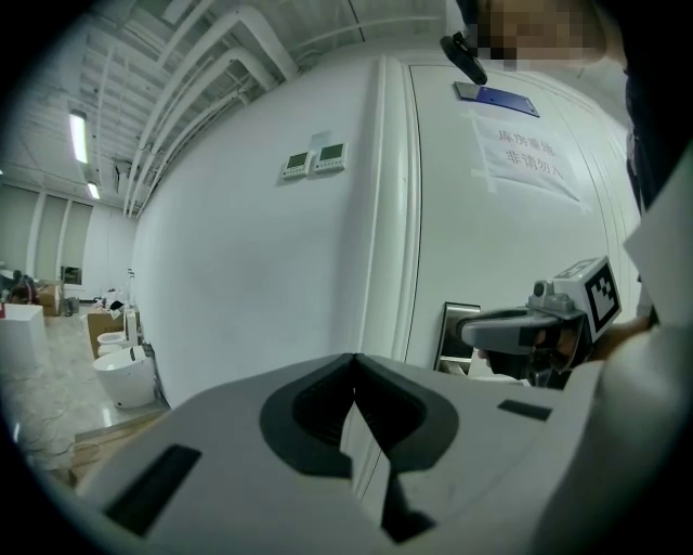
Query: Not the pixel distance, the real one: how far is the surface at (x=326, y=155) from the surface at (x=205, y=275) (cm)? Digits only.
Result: 62.4
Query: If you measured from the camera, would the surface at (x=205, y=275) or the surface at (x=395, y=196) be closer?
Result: surface at (x=395, y=196)
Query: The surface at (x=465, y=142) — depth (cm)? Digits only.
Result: 27.8
